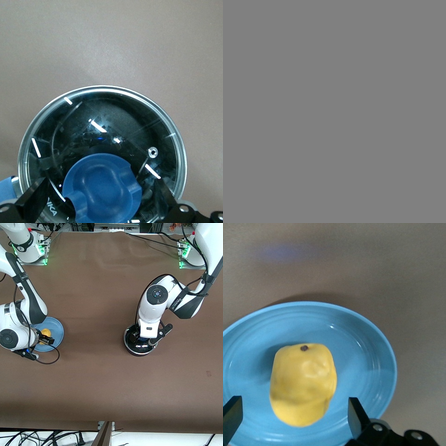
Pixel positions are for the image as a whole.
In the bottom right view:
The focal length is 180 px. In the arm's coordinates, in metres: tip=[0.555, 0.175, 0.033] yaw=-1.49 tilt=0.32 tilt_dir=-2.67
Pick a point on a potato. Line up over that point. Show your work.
Potato: pixel (303, 383)
Spot straight below the gripper: (296, 400)
Error right in the picture ≈ 0.004 m
Error up in the picture ≈ 0.029 m
Picture right, in the arm's axes = (cos(yaw), sin(yaw)) = (cos(-1.49), sin(-1.49)) = (0.081, -0.997)
Picture up, in the arm's axes = (-sin(yaw), cos(yaw)) = (0.997, 0.081)
Move = error right × picture right + error up × picture up = 0.004 × (0.081, -0.997) + 0.029 × (0.997, 0.081) = (0.029, -0.002) m
Goal = tip + move = (0.555, 0.175) + (0.029, -0.002) = (0.584, 0.173) m
Distance to move = √(0.029² + (-0.002)²) = 0.029 m
Lined up to begin with (within 0.02 m)? 0.029 ≥ 0.02, so no
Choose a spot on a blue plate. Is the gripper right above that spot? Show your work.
Blue plate: pixel (363, 358)
Spot straight below the gripper: (296, 400)
Error right in the picture ≈ 0.075 m
Error up in the picture ≈ 0.020 m
Picture right, in the arm's axes = (cos(yaw), sin(yaw)) = (cos(-1.49), sin(-1.49)) = (0.081, -0.997)
Picture up, in the arm's axes = (-sin(yaw), cos(yaw)) = (0.997, 0.081)
Move = error right × picture right + error up × picture up = 0.075 × (0.081, -0.997) + 0.020 × (0.997, 0.081) = (0.026, -0.073) m
Goal = tip + move = (0.555, 0.175) + (0.026, -0.073) = (0.581, 0.102) m
Distance to move = √(0.026² + (-0.073)²) = 0.077 m
Lined up (within 0.02 m)? 0.077 ≥ 0.02, so no
